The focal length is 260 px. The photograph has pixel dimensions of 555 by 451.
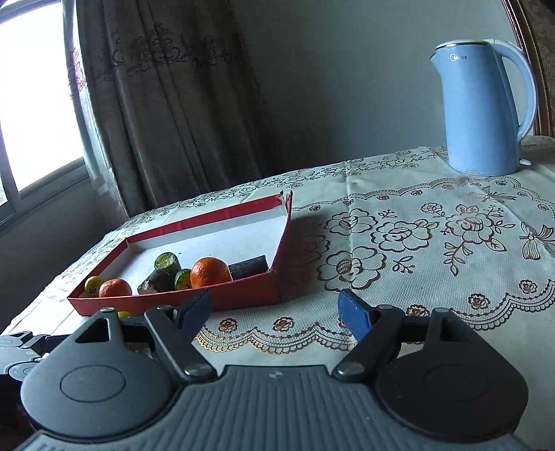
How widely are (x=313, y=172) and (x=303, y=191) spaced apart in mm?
125

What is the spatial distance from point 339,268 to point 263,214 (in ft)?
0.57

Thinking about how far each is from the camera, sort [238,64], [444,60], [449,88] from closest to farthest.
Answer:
[444,60]
[449,88]
[238,64]

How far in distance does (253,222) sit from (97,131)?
2.355 ft

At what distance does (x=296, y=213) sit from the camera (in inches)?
15.51

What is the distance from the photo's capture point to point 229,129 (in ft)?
3.81

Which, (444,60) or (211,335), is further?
(444,60)

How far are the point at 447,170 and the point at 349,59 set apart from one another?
0.80 meters

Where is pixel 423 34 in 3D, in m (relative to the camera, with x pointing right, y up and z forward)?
(0.554, 0.732, 0.635)

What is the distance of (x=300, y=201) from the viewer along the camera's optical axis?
43.2cm

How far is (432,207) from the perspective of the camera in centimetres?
28.7

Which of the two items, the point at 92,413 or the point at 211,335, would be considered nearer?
the point at 92,413

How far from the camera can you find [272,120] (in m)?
1.27

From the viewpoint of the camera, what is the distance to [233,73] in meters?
1.12

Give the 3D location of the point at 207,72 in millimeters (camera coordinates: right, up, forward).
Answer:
(-318, 753, 1038)

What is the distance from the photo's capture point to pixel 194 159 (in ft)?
3.19

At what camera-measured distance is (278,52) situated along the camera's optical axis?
41.47 inches
